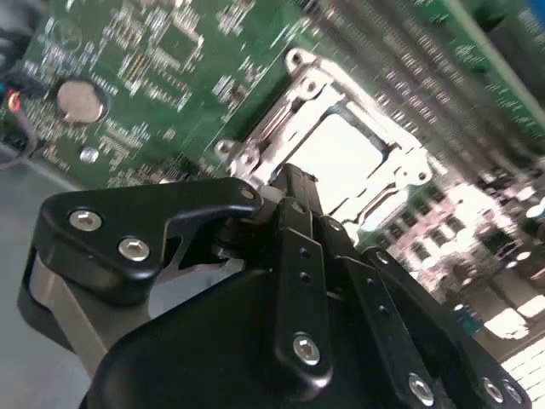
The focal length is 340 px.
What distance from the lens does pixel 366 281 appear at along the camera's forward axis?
0.301 ft

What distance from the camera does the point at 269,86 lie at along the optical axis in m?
0.165

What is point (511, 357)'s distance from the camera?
20.8cm

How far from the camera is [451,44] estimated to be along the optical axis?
0.150 metres

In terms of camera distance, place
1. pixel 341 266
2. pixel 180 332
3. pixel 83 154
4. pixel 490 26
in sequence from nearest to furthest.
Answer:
pixel 180 332 → pixel 341 266 → pixel 490 26 → pixel 83 154

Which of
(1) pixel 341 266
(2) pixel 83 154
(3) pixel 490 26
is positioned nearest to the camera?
(1) pixel 341 266

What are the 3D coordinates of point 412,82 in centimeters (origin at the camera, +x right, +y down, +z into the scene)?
(6.9, -5.9, 16.4)

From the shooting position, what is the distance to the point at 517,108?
0.503 feet

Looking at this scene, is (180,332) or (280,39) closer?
(180,332)

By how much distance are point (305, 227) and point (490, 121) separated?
13.1cm

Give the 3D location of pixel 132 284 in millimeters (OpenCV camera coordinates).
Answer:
(-28, 16, 66)

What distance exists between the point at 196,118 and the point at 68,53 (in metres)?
0.064

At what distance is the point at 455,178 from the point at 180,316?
0.589 feet

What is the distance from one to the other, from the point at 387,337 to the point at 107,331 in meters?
0.058

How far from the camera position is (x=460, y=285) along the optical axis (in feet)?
0.753

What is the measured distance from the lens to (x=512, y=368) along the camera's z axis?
206mm

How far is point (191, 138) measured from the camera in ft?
0.573

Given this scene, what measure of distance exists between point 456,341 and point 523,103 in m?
0.114

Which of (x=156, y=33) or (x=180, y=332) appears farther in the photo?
(x=156, y=33)

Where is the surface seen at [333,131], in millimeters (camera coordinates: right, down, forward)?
(31, -35, 168)

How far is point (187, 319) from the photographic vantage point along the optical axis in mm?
66

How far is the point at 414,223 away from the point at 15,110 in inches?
8.27
